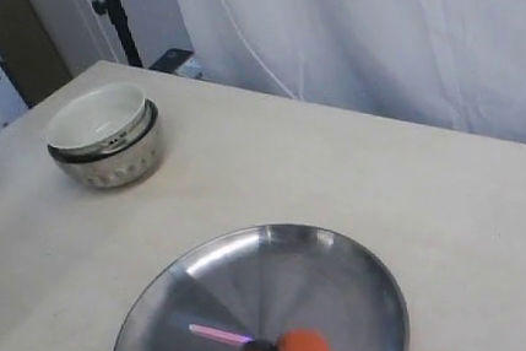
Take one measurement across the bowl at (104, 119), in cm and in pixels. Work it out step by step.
True size: about 12.5 cm
Opposite edges: (46, 139), (147, 105)
Apparent size = sqrt((147 - 46)^2 + (139 - 105)^2) = 107 px
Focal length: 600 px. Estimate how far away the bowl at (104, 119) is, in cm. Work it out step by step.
Distance from the camera = focal length * true size / apparent size = 600 * 12.5 / 107 = 70.1 cm
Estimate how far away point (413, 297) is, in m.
0.533
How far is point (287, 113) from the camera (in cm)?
78.8
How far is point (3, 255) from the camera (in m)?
0.704
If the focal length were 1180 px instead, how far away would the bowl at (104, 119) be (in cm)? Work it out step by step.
Distance from the camera = focal length * true size / apparent size = 1180 * 12.5 / 107 = 137.9 cm
